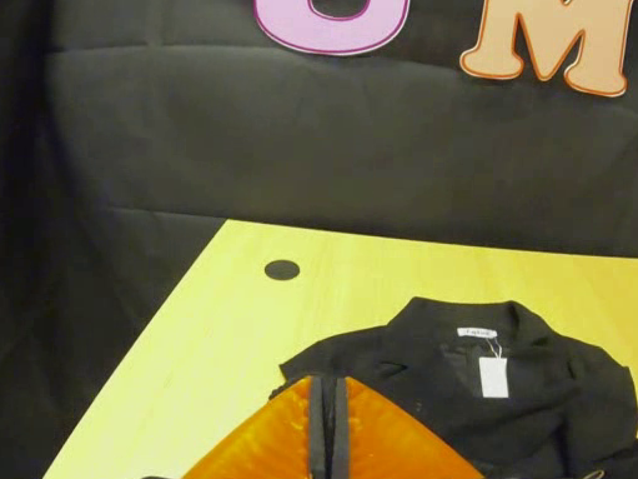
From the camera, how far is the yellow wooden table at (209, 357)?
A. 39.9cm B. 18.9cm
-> A
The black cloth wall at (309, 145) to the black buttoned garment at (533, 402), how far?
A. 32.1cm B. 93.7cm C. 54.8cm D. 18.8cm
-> C
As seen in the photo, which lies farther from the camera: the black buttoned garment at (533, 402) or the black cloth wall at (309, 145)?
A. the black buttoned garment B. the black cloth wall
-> B
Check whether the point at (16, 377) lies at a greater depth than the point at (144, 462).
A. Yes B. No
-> A
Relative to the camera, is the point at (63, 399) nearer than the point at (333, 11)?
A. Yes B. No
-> B
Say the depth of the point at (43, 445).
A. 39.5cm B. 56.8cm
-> B
